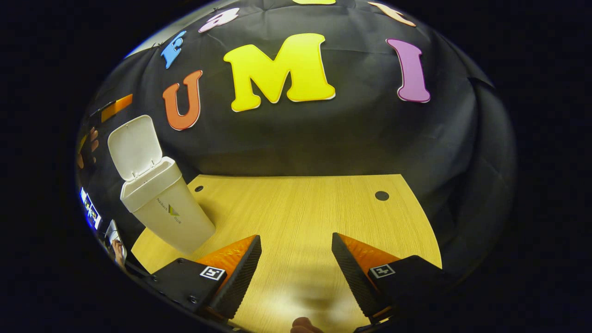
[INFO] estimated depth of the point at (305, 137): 0.48 meters
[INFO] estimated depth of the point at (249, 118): 0.47 meters
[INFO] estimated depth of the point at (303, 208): 0.47 meters
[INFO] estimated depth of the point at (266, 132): 0.49 meters
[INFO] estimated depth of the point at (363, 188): 0.51 meters
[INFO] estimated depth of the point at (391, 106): 0.35 meters
